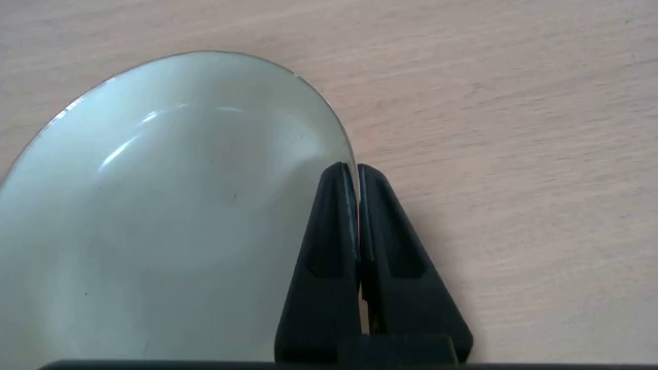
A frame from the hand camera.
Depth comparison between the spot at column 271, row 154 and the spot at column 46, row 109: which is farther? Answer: The spot at column 46, row 109
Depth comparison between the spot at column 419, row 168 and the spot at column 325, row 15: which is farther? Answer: The spot at column 325, row 15
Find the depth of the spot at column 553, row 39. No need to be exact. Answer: 14 centimetres
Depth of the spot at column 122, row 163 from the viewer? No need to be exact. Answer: 15 centimetres
